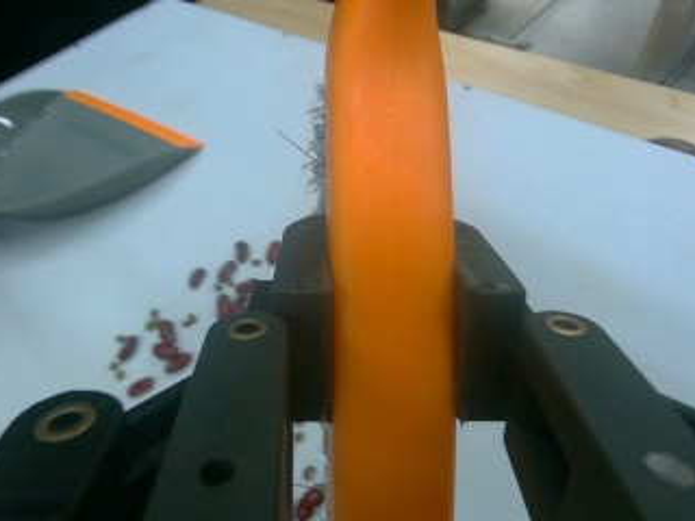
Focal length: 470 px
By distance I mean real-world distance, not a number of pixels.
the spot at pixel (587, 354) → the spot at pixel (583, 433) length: 1.5 centimeters
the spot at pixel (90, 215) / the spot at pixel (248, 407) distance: 32.8 centimeters
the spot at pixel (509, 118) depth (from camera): 34.8 centimeters
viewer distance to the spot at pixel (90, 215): 33.1 centimeters
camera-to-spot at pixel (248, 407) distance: 5.5 centimeters
